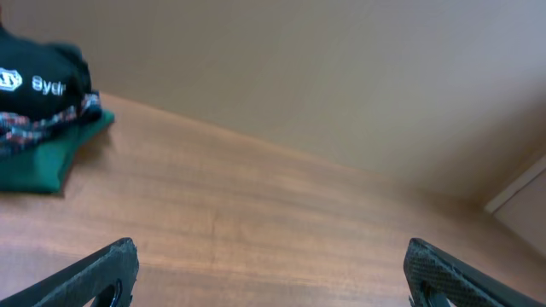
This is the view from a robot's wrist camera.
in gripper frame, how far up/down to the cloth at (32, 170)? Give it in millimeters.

For the arm to point straight at the cloth at (32, 170), its up/down shift in the gripper frame is 69 mm down.

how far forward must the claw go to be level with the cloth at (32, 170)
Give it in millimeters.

179 mm or so.

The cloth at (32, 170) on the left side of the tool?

Yes.

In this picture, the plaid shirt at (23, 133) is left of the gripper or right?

That's left.

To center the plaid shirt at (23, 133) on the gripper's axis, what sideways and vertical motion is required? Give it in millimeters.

The gripper should go 261 mm to the left and 34 mm down.

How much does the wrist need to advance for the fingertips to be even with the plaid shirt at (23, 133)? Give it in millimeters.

About 195 mm.

